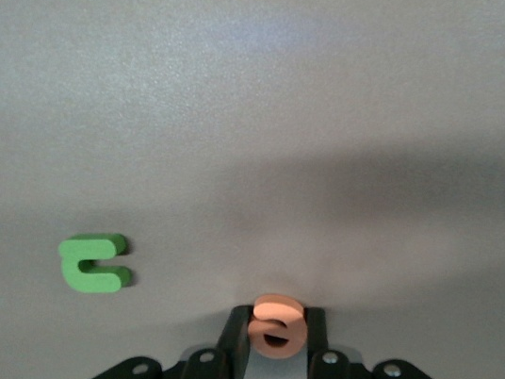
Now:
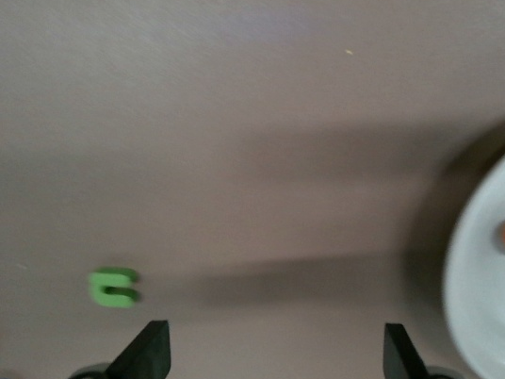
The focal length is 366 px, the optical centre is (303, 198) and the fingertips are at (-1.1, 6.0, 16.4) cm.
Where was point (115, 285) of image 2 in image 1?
[98, 257]
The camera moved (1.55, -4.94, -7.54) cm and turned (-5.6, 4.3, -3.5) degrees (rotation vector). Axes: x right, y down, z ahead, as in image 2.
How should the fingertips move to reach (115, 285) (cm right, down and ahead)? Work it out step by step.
Match in image 1: (98, 257)
Lens distortion: small
With the camera's turn undone = (98, 257) rotated by (5.6, -4.3, 3.5) degrees = (60, 209)
Disparity in y = 209 - 285 = -76 px
Pixels from centre = 209 - 198 = 11 px
Depth = (focal length * move down - pixels from centre * move ahead) / disparity = (366 * (-4.94) - 11 * (-7.54)) / (-76) = (-1808.04 - (-82.94)) / (-76) = -1725.1 / (-76) = 22.7 cm
Right of the camera ≈ -11.8 cm
Down from the camera ≈ 5.4 cm
Offset = (right, down, depth) - fingertips = (-11.8, 5.4, 22.7) - (-1.1, 6.0, 16.4) = (-10.7, -0.6, 6.3) cm
Would closing now pinch that exact spot? no
